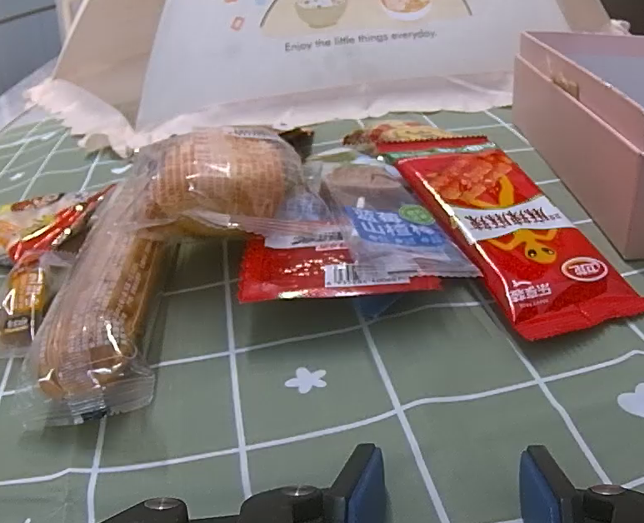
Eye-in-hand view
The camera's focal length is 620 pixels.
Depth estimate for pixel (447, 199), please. 25.9 centimetres from the camera.
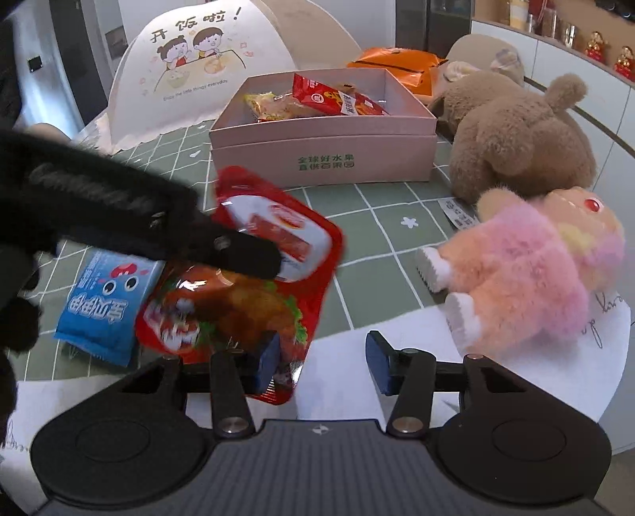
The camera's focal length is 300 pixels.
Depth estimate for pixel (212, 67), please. 39.2 centimetres from the camera.
